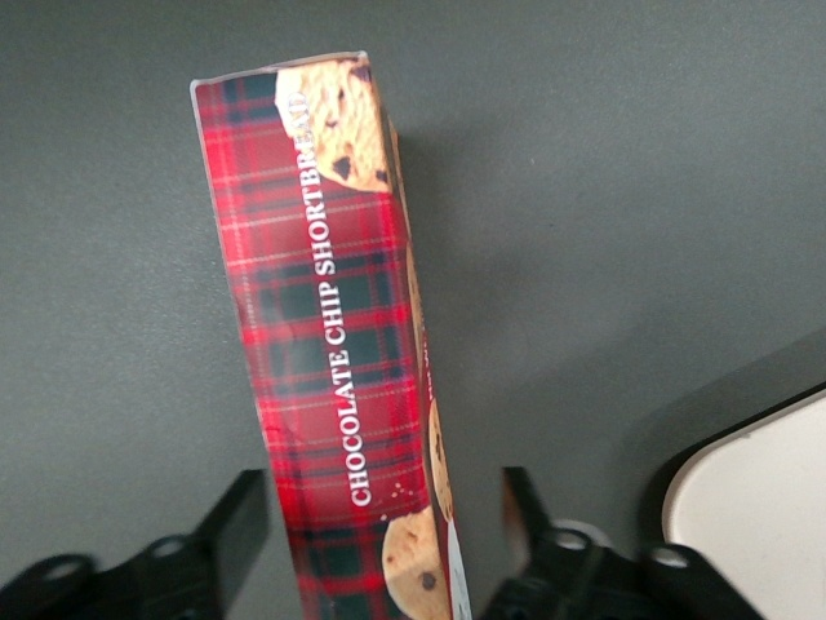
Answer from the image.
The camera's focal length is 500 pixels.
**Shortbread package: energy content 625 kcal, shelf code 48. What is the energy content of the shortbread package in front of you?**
625 kcal

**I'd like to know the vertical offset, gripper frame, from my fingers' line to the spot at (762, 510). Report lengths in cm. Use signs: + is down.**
3.3

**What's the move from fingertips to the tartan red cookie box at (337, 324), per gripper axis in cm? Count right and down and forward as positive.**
(-0.6, -5.9, -4.4)

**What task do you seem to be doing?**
I seem to be reaching to pick up a box with my gripper.

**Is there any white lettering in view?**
Yes, there is.

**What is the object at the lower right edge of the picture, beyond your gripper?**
A white object with a rounded corner

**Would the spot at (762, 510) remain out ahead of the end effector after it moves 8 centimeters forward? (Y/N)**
N

